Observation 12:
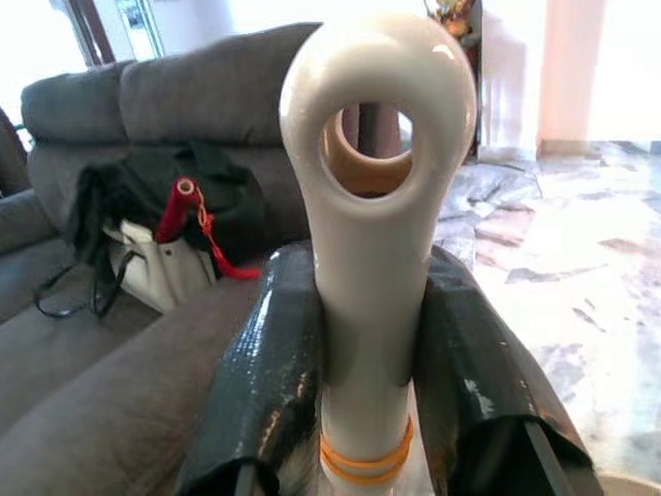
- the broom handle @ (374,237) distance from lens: 0.063m
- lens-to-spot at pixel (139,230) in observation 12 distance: 0.799m
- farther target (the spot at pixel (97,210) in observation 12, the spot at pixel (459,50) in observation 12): the spot at pixel (97,210) in observation 12
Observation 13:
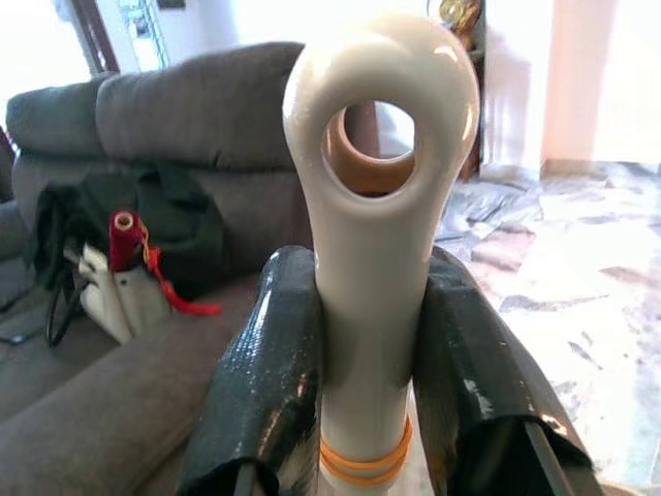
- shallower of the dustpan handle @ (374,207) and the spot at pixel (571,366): the dustpan handle @ (374,207)
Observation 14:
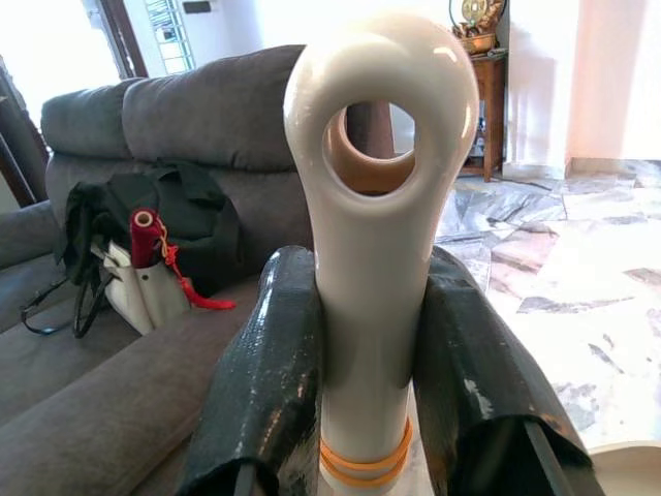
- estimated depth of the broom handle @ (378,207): 0.062m
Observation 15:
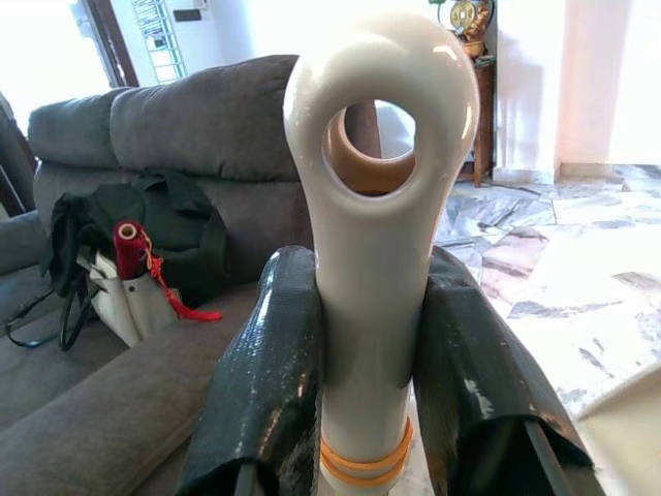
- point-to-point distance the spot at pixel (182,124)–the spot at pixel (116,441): 0.598m
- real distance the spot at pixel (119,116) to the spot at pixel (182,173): 0.265m
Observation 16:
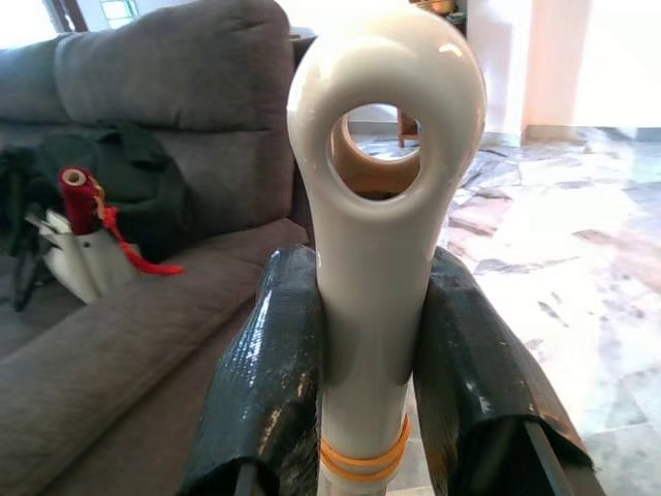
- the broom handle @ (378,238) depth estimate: 0.063m
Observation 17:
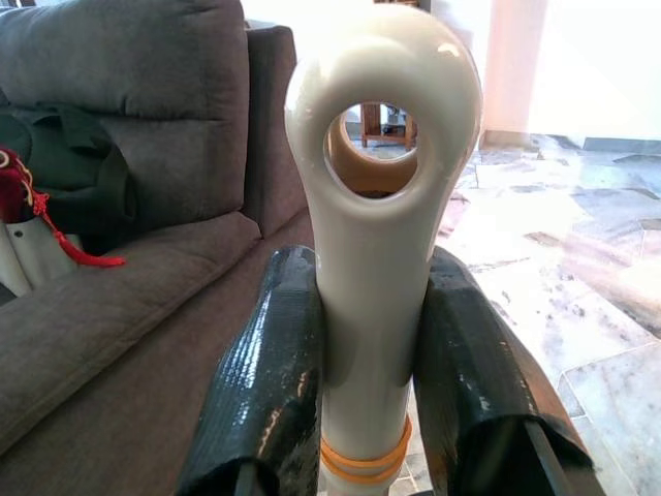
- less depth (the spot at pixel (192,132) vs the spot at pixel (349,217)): the spot at pixel (349,217)
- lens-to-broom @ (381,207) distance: 0.062m
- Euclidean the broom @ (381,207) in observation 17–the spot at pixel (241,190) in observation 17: 0.786m
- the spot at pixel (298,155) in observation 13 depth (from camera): 0.063m
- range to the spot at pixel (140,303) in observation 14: 0.781m
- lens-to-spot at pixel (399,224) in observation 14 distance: 0.063m
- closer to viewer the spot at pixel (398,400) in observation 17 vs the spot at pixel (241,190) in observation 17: the spot at pixel (398,400) in observation 17
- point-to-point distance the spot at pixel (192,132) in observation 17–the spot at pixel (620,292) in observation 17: 1.273m
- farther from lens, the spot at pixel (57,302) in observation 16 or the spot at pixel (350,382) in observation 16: the spot at pixel (57,302) in observation 16
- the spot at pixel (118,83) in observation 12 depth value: 1.056m
